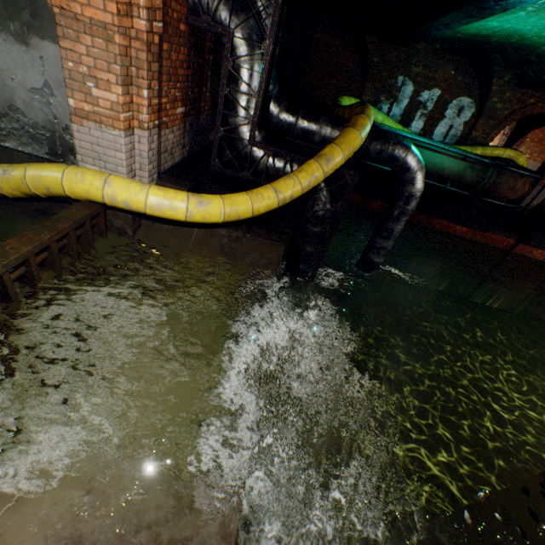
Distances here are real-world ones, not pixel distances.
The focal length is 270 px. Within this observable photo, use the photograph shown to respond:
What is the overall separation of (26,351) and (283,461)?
250 inches

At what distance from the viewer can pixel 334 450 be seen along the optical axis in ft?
24.1

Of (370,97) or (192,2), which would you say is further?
(370,97)

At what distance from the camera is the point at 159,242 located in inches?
167

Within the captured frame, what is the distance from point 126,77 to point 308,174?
8.92ft

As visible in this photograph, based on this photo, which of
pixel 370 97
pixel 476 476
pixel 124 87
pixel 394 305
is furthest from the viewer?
pixel 394 305

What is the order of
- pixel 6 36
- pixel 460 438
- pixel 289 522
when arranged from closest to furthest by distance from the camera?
pixel 6 36
pixel 289 522
pixel 460 438

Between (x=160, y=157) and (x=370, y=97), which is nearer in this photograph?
(x=160, y=157)

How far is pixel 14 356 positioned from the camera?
2.59m

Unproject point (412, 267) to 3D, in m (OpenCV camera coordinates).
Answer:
(6.95, -0.23, 13.52)

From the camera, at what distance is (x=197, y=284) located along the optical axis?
12.5 feet

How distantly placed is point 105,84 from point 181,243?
6.94 ft

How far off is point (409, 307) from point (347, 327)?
392cm

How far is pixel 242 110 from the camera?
185 inches

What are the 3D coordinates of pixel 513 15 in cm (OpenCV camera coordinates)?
(483, -516, 547)

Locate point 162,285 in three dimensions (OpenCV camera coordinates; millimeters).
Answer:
(-1516, 181, 3746)

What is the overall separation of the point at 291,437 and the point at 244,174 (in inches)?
266

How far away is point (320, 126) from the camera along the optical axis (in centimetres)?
560

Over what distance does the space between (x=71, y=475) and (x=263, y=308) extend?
2.47 meters

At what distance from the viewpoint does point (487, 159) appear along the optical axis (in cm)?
870

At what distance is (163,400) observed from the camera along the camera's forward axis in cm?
274

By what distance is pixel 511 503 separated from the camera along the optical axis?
176 inches

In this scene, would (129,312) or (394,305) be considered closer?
(129,312)
